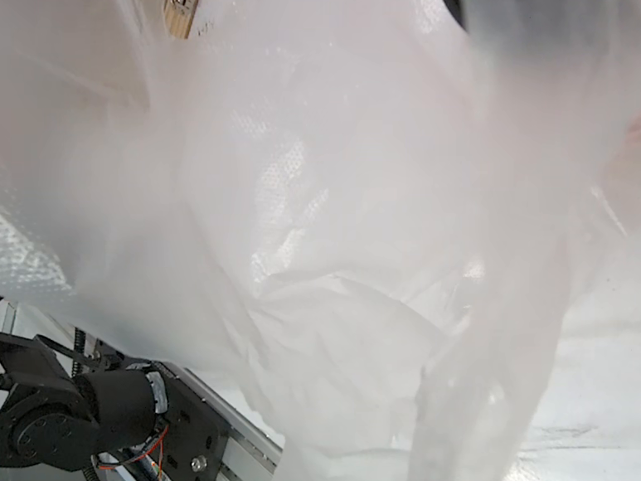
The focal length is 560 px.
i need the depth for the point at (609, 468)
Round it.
0.26 meters
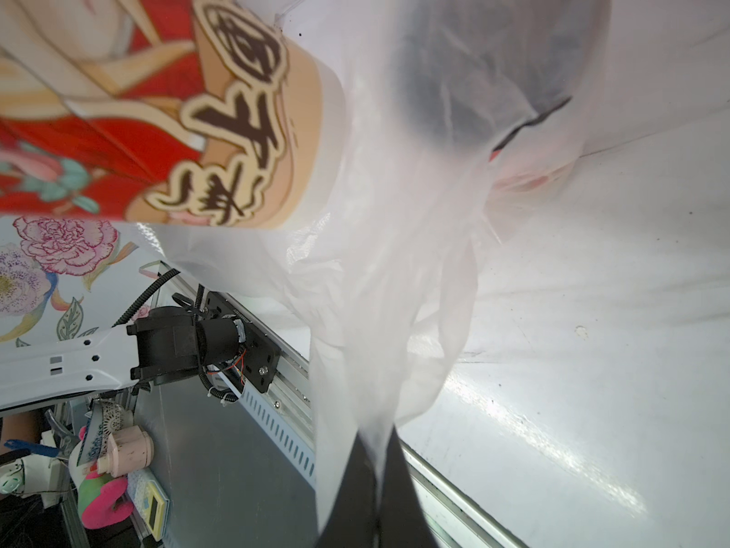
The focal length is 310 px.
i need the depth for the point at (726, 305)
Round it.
0.19 meters
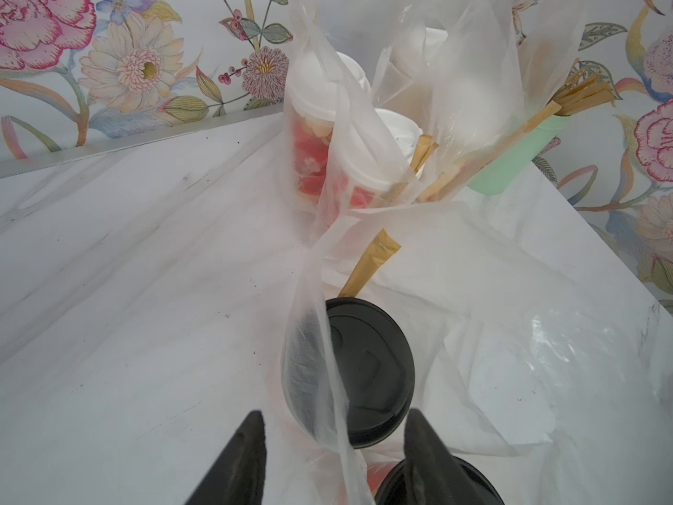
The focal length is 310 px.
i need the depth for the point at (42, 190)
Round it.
0.39 meters
